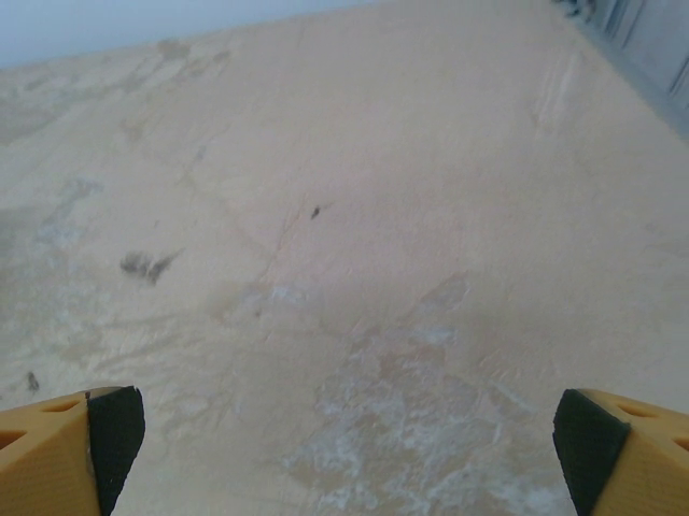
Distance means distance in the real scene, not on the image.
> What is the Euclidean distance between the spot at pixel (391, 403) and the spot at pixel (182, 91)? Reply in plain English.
It's about 29.2 centimeters.
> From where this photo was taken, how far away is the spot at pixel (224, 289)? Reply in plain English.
I'd say 22.0 centimeters.
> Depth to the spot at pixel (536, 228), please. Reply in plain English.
22.1 centimeters, roughly.
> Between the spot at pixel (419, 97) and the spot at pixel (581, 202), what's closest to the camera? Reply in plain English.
The spot at pixel (581, 202), I think.
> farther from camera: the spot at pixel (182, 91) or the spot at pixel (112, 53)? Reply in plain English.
The spot at pixel (112, 53) is further away.
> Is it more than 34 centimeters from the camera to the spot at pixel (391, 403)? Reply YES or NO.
NO
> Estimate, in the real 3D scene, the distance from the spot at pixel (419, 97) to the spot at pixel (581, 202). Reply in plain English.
Around 13.3 centimeters.
